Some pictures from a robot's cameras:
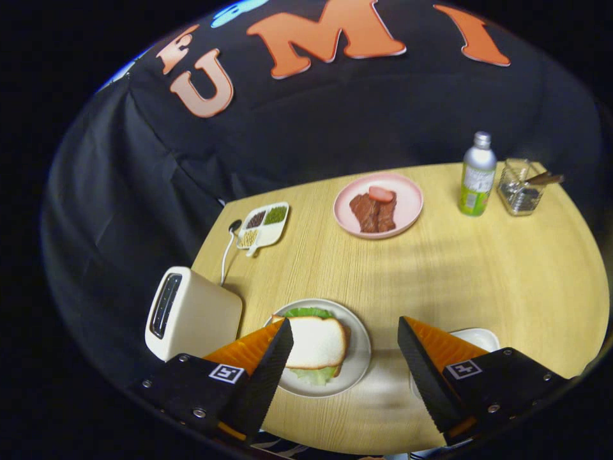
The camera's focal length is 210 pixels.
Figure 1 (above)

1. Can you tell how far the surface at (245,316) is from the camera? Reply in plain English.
That's 16.0 inches.
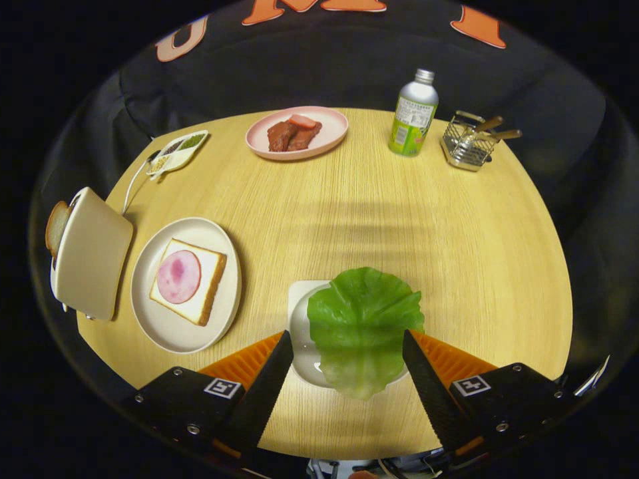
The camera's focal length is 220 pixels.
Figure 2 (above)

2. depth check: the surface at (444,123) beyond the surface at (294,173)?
yes
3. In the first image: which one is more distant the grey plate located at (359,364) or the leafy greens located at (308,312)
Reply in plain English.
The leafy greens is farther.
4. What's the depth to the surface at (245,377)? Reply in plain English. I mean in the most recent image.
I'd say 3.3 inches.
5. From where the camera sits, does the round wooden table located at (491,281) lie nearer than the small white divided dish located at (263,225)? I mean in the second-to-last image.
yes
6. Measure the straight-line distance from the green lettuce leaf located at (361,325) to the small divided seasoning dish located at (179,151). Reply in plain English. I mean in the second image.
Somewhere around 22.2 inches.
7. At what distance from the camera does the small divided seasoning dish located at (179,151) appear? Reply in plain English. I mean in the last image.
16.3 inches or so.
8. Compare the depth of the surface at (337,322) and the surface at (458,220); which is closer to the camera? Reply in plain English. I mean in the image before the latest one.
Looks like the surface at (337,322).
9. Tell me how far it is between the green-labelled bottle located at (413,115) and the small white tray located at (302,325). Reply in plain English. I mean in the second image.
Close to 14.3 inches.
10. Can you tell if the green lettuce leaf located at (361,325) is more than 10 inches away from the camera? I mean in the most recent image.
no
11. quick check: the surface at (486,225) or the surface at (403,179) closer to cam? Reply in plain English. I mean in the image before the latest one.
The surface at (486,225).
